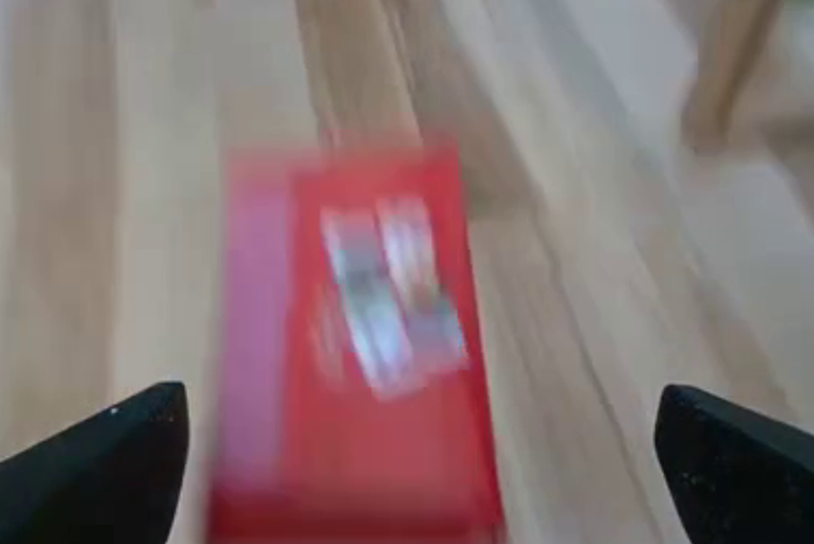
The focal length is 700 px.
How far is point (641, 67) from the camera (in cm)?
31.4
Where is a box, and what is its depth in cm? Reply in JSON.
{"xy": [357, 532], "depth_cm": 8.7}
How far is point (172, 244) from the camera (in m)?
0.284
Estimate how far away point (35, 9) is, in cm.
39.2
